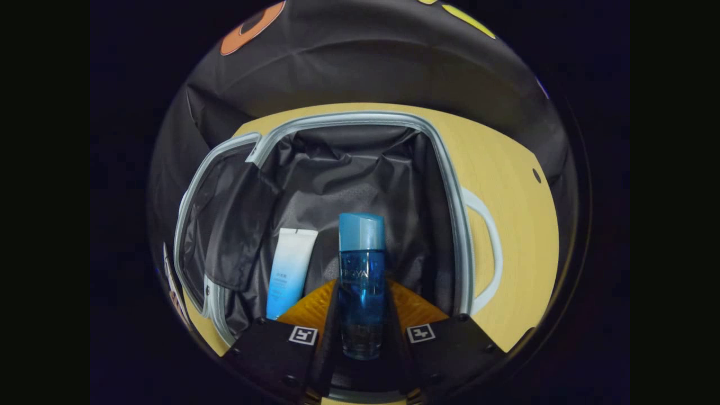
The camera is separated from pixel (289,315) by 8.0 centimetres.
